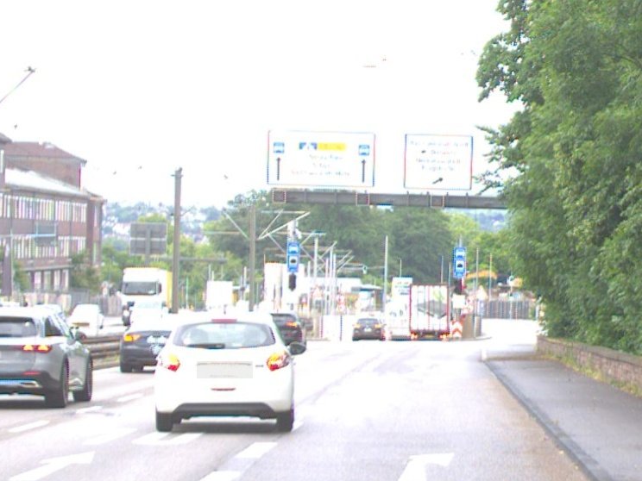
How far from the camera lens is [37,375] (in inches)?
1674

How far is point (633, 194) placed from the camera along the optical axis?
5610 cm

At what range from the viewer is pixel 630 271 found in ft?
224

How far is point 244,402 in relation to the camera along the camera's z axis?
115 feet
